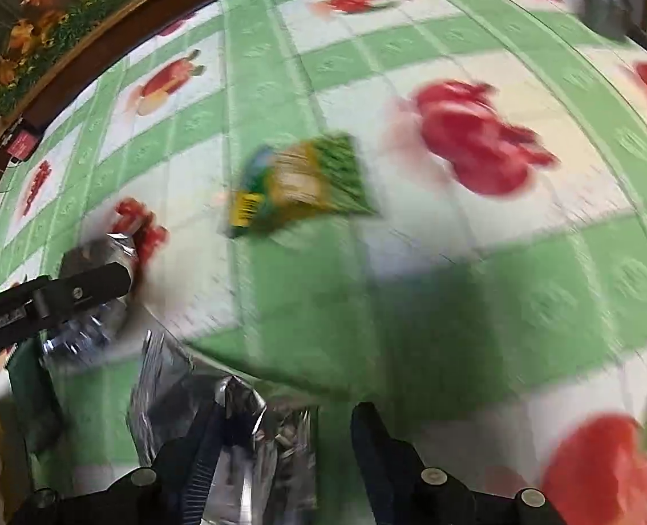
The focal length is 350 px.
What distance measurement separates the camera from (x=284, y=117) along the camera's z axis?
0.204 meters

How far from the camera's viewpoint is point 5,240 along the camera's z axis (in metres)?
0.307

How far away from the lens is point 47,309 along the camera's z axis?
107mm

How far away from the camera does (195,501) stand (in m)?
0.067

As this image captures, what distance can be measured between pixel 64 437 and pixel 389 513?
214 mm

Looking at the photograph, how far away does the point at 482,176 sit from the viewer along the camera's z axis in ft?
0.494

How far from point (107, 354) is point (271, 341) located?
0.357 ft

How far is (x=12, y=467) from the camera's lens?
0.470 feet

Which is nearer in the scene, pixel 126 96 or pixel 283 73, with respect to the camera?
pixel 283 73

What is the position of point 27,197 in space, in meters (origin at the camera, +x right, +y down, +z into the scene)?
(-0.368, -0.103, 0.324)

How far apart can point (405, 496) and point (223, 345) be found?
11.1cm

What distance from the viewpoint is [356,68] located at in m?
0.208

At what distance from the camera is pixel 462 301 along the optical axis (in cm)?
13.0

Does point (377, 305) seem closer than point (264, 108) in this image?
Yes

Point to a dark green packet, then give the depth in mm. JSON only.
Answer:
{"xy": [33, 384], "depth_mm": 179}

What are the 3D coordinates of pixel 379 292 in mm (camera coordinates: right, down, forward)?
(23, 12, 142)

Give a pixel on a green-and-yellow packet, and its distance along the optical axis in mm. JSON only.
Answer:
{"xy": [304, 183], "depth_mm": 149}

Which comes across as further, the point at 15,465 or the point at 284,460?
the point at 15,465

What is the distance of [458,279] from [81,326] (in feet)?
0.600
